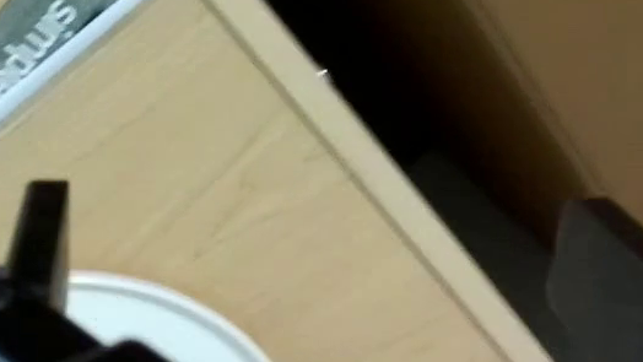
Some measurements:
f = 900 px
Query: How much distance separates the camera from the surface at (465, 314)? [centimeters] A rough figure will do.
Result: 50 cm.
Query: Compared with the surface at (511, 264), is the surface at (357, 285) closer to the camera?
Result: Yes.
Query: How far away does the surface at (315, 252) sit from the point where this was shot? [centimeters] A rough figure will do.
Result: 45 cm.
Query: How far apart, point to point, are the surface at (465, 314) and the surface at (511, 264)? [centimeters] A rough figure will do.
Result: 33 cm.
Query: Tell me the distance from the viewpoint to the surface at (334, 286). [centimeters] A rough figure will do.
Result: 47 cm.
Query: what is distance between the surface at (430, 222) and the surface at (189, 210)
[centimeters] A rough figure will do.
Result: 12 cm.
